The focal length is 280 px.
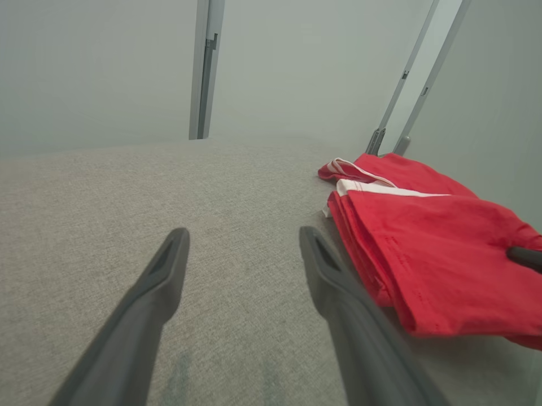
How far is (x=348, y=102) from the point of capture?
108.0cm

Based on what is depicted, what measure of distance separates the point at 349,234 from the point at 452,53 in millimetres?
1138

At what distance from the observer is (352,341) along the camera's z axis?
6.5cm

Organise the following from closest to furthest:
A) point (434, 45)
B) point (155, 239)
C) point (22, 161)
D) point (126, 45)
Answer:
1. point (155, 239)
2. point (22, 161)
3. point (126, 45)
4. point (434, 45)

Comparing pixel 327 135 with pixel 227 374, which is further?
pixel 327 135

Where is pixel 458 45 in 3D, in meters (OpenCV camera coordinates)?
(0.660, -0.556, 1.017)

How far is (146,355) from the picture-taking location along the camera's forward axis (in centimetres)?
6.5

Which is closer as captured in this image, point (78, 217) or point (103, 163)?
point (78, 217)

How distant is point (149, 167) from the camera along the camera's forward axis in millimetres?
310

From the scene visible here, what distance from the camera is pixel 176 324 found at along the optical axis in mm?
156

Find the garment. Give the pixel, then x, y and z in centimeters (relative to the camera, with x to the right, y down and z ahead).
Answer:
(452, 254), at (13.5, 3.9, 21.3)

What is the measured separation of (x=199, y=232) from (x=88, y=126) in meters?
0.509

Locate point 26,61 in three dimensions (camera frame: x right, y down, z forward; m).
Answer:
(-0.427, -0.251, 0.445)

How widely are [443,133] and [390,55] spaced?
1.176ft

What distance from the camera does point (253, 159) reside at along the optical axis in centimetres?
39.5

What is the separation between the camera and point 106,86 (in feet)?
1.820

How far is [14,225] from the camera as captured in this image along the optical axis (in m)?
0.189

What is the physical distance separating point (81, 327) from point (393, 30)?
4.028 feet
